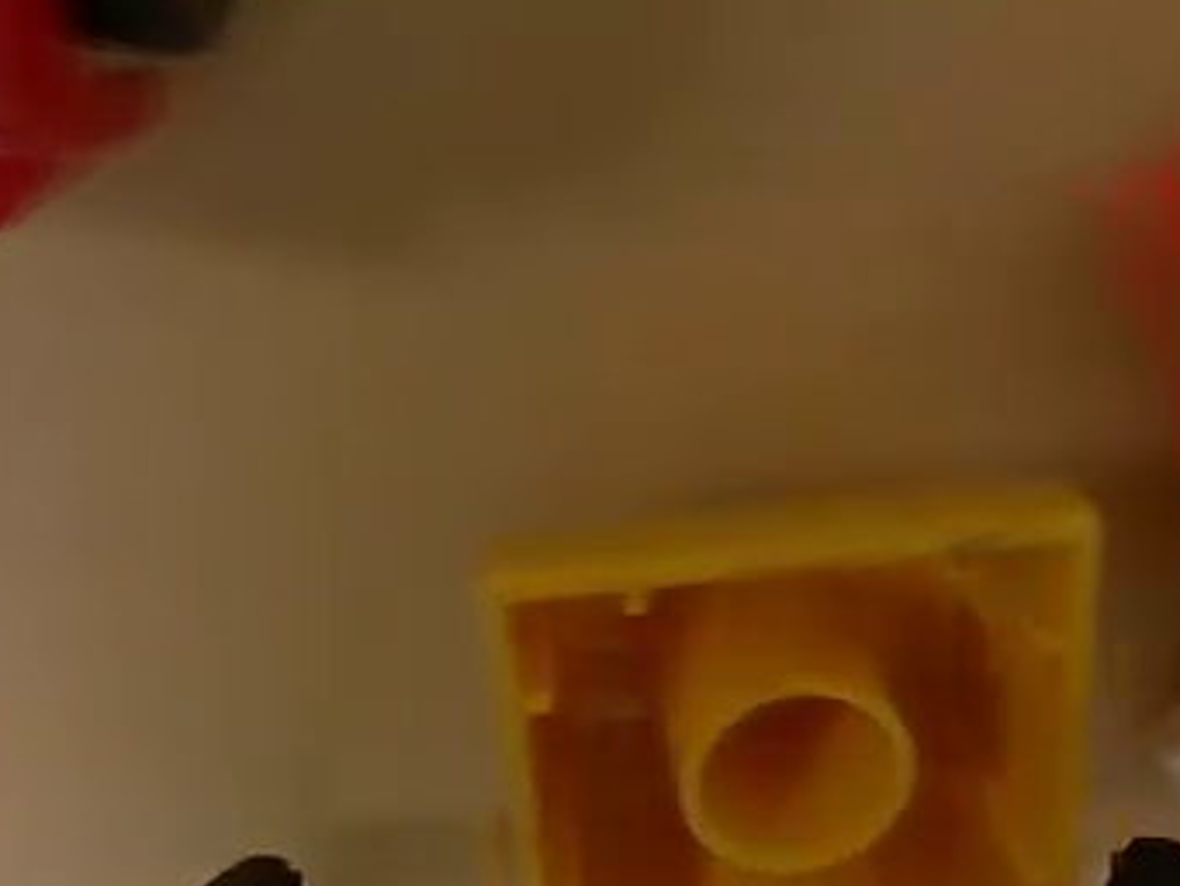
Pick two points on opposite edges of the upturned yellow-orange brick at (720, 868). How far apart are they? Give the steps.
Actual span ≈ 3.4 cm
Endpoints: (513, 868), (1074, 868)
Span in the image = 1074 - 513 = 561 px
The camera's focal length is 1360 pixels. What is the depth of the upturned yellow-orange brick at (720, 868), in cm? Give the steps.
Distance = focal length * actual span / span in the image = 1360 * 3.4 / 561 = 8.2 cm
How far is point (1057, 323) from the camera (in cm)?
9.1
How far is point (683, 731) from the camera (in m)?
0.077
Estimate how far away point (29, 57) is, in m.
0.056
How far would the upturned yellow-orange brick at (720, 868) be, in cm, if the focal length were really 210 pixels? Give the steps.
Distance = focal length * actual span / span in the image = 210 * 3.4 / 561 = 1.3 cm
